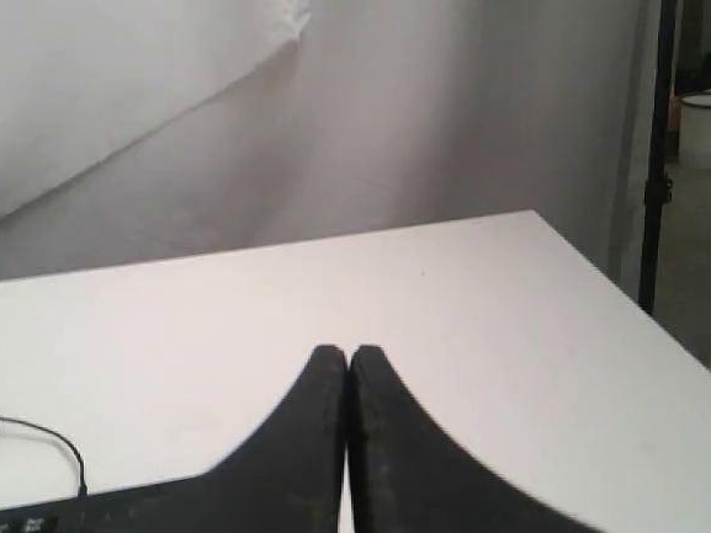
1. How far do you reckon the spot at (186, 479) is from the spot at (635, 144), in mm? Reply in plain English.
Straight-line distance, the spot at (186, 479) to the spot at (635, 144): 863 mm.
2. Let me know the depth of the spot at (126, 257). [mm] Reply in plain English.
Measured from the camera, the spot at (126, 257) is 924 mm away.
3. distance camera the spot at (237, 419)
[mm] Reply in plain English.
Along the camera's viewing axis, the spot at (237, 419) is 448 mm out.
4. Determine the distance from the spot at (237, 419) to the spot at (232, 508). [mm] Reply in plain English.
The estimated distance from the spot at (232, 508) to the spot at (237, 419) is 405 mm.
5. Which has more distance from the camera: the spot at (232, 508) or the spot at (127, 229)? Reply in plain English.
Comparing how far the spot at (127, 229) and the spot at (232, 508) are from the camera, the farther is the spot at (127, 229).
6. Tell me how far into the scene the spot at (186, 479) sits, measured from the camera. [mm] Reply in plain English.
The camera is separated from the spot at (186, 479) by 386 mm.
7. How far away does the spot at (573, 366) sit from the point where this was shot, in mm? Reply in plain English.
Measured from the camera, the spot at (573, 366) is 475 mm away.
8. I need the actual distance from the spot at (126, 257) to the spot at (573, 366), not the on-screen one. [mm] Reply in plain English.
Between the spot at (126, 257) and the spot at (573, 366), the distance is 691 mm.
